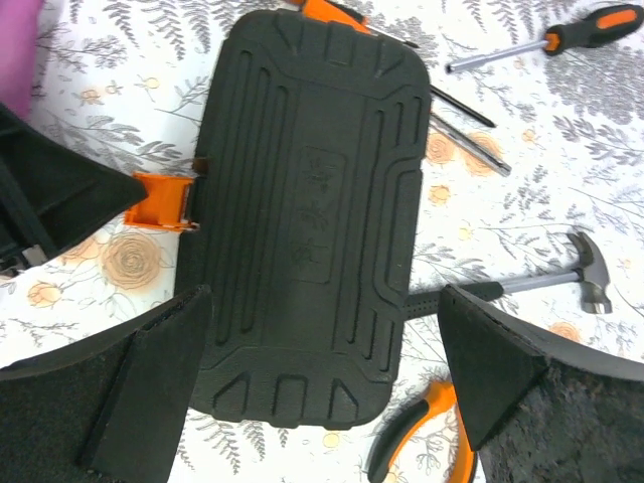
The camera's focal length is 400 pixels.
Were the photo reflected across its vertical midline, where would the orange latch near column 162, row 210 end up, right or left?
right
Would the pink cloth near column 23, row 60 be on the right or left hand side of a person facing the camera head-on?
right
